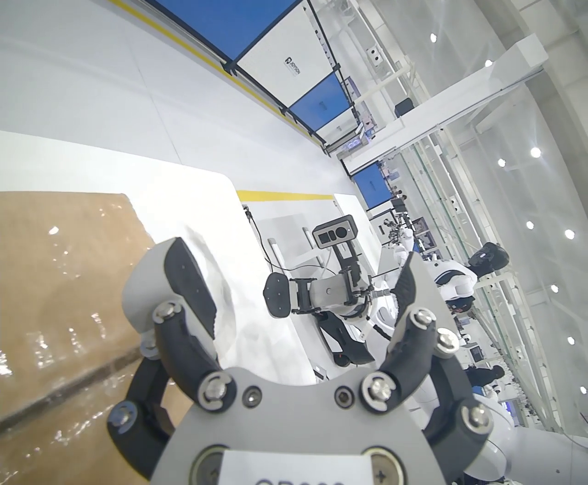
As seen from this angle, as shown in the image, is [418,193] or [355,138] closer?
[355,138]

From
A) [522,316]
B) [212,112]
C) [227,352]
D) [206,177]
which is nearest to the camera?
[227,352]

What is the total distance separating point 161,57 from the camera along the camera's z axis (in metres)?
1.504

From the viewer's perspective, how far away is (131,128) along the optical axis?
3.624 feet

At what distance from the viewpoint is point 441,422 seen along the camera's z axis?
62 mm

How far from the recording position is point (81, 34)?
100.9cm

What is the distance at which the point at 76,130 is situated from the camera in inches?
34.01

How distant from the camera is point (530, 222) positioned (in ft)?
16.072

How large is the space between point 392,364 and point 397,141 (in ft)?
19.385

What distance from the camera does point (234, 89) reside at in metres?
2.327

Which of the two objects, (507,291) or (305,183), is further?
(507,291)

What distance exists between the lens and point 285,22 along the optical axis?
2129mm

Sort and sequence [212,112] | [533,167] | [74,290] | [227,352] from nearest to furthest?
[74,290] → [227,352] → [212,112] → [533,167]

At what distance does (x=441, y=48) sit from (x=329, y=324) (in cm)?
657.4

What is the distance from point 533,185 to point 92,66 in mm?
7263

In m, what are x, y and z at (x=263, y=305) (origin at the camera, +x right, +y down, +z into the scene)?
(-0.081, 0.147, 0.509)

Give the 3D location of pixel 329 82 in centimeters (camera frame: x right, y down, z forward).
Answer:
(45.1, -242.9, 325.5)

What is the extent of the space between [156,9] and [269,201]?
177.6 cm

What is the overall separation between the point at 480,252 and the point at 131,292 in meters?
2.037

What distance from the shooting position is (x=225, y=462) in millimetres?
43

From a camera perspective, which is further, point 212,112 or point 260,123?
point 260,123

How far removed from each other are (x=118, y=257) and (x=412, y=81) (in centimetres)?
689.8

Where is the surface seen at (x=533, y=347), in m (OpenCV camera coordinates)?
(6.133, 2.770, 5.194)
